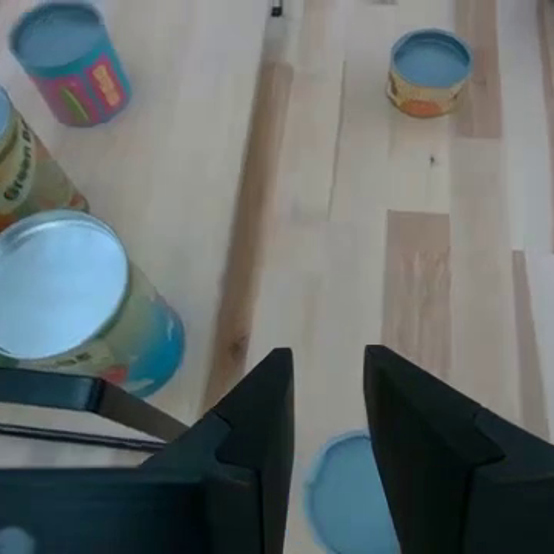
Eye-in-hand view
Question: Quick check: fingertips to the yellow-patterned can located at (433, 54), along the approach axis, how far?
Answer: Approximately 13.6 inches.

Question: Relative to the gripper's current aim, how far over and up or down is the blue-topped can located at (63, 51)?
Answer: Slide 6.3 inches to the left and 3.5 inches up.

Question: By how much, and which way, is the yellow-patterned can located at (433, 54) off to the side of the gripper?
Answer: Probably 4.4 inches to the right.

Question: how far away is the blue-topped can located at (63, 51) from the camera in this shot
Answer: 13.2 inches or so.

